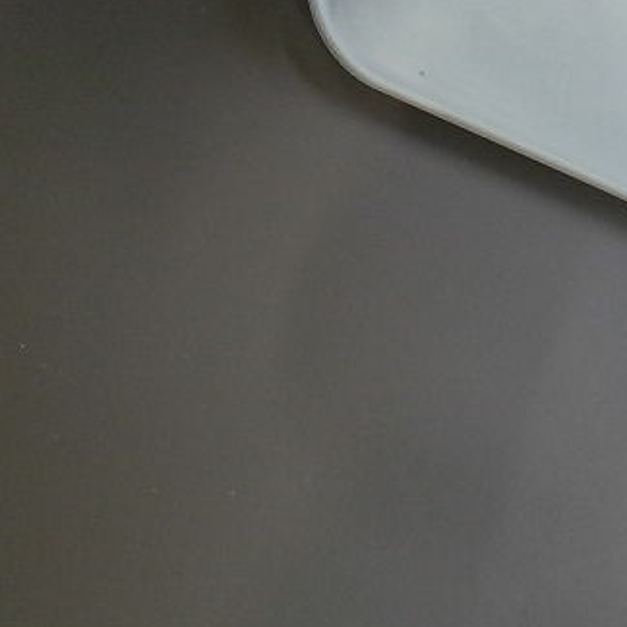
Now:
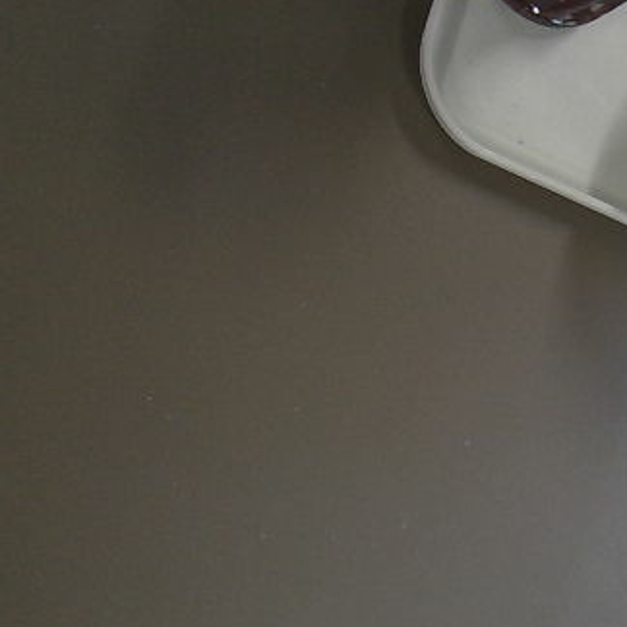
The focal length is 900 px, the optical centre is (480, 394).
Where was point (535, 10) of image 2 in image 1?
out of view
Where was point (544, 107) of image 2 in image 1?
[447, 37]
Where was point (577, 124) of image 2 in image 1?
[483, 56]
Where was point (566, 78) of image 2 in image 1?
[469, 7]
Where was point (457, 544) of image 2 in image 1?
[366, 497]
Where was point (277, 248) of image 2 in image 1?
[158, 185]
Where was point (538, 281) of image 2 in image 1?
[446, 221]
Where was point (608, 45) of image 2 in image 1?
out of view
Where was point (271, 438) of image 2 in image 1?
[159, 387]
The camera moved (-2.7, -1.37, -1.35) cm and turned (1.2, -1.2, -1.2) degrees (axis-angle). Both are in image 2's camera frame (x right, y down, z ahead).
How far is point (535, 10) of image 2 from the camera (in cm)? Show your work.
In image 1: out of view, so can't triangulate
Estimated depth ≈ 32.7 cm
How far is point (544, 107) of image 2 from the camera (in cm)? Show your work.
In image 1: (447, 37)
Lens distortion: small
With the camera's turn undone = (447, 37) rotated by (-1.2, 1.2, 1.2) degrees = (473, 58)
Shift in x = 473 − 544 = -71 px
Pixels from centre = 473 − 480 = -7 px
Depth = (focal length × move right − pixels from centre × move ahead) ÷ shift = (900 × (-2.7) − (-7) × (-1.35)) ÷ (-71) = (-2430 − 9.45) ÷ (-71) = -2439.45 ÷ (-71) = 34.4 cm
